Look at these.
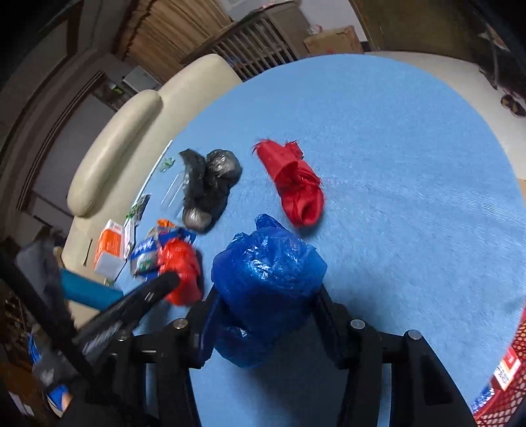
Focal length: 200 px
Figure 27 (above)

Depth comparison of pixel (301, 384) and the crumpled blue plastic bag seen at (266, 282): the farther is pixel (301, 384).
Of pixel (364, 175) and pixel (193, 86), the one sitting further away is pixel (193, 86).
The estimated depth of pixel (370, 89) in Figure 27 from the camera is 20.8 centimetres.
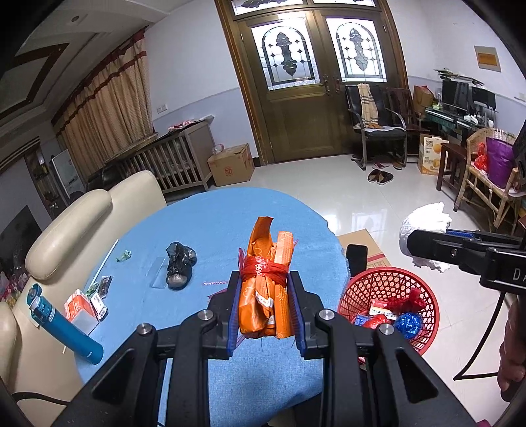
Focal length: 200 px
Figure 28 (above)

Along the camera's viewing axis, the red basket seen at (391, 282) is 40.8 centimetres out.
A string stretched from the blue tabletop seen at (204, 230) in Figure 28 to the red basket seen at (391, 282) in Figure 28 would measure 56.0 centimetres.
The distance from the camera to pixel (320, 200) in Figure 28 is 174.7 centimetres.
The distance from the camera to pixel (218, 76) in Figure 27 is 64.3 centimetres.
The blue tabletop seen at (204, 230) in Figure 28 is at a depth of 62.7 centimetres.
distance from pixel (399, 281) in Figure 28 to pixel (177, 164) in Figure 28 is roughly 232.5 centimetres
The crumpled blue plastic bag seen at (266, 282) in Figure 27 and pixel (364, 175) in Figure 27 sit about 14.1 centimetres from each other.
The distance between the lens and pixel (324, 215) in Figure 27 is 17.3 centimetres.
